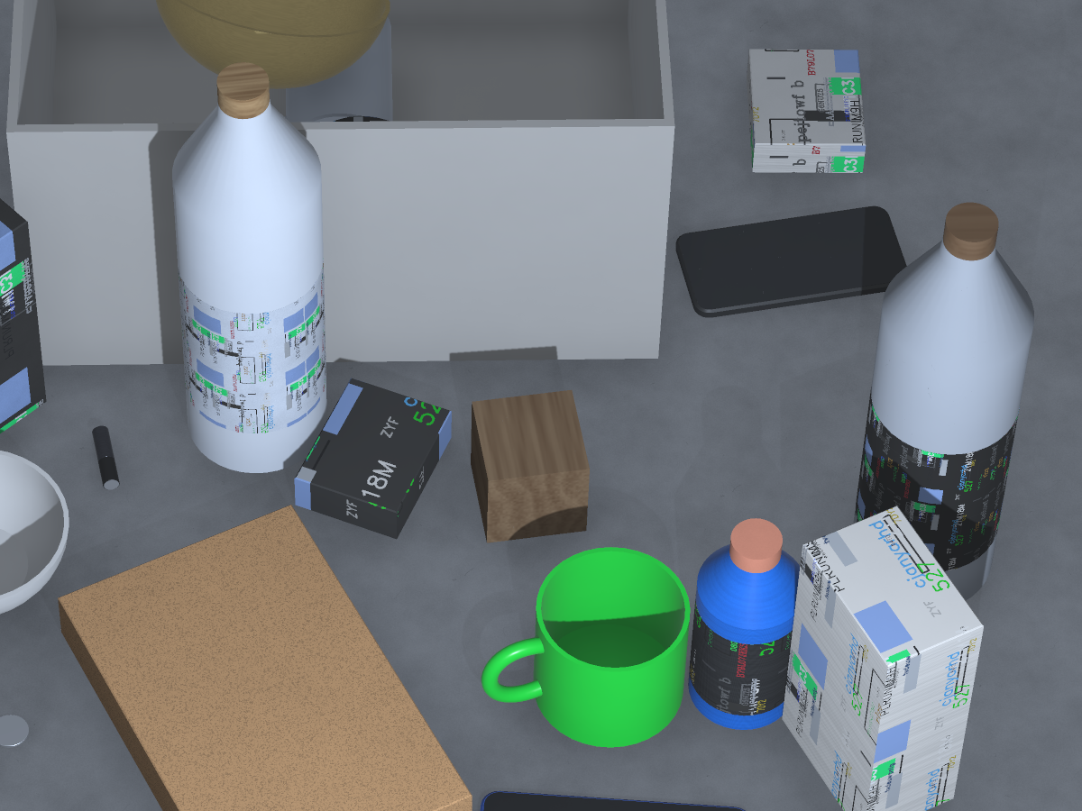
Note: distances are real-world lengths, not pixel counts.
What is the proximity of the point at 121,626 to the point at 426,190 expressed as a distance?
324mm

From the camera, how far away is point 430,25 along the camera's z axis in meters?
2.954

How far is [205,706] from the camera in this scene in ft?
8.388

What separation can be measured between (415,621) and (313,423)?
0.150 m

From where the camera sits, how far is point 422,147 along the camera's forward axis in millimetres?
2615

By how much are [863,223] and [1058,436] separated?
0.205 m

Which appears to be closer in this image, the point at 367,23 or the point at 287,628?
the point at 287,628

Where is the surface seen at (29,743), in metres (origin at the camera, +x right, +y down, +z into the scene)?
(-0.304, 0.201, 2.581)

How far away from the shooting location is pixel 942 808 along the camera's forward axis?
2.568 m

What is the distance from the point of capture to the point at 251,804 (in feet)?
8.248

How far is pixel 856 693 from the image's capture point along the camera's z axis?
2476mm

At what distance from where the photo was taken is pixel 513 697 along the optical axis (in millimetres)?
2582

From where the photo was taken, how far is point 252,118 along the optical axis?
8.210ft

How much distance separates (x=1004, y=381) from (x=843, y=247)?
1.149ft

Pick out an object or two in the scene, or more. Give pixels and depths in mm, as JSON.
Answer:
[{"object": "box", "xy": [880, 667], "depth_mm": 2427}, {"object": "bottle", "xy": [251, 280], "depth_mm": 2569}]

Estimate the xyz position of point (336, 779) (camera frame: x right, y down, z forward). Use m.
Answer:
(-0.119, 0.218, 2.527)

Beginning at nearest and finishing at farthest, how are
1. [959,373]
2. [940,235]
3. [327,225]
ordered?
[959,373]
[327,225]
[940,235]

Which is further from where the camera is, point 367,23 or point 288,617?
point 367,23
